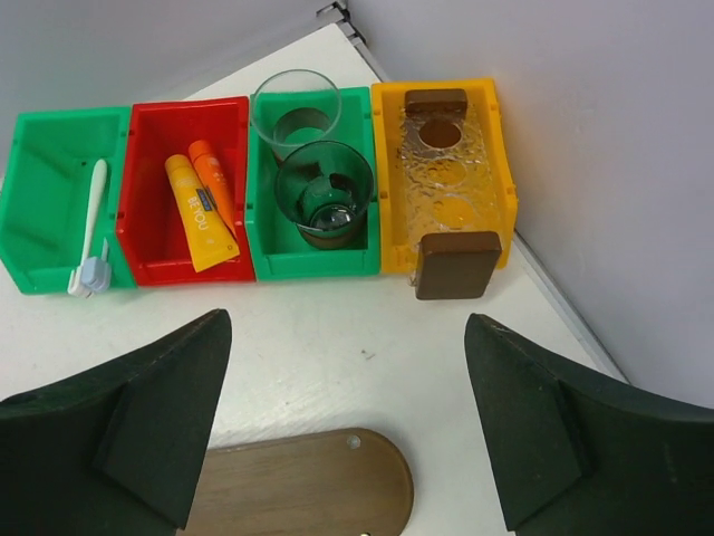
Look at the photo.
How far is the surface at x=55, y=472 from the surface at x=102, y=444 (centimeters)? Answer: About 1.2 centimeters.
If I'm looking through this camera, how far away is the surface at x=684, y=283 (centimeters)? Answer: About 33.5 centimeters.
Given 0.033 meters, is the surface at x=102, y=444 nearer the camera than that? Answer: No.
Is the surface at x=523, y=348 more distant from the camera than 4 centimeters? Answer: Yes.
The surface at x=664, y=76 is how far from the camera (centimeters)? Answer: About 26.7 centimeters.
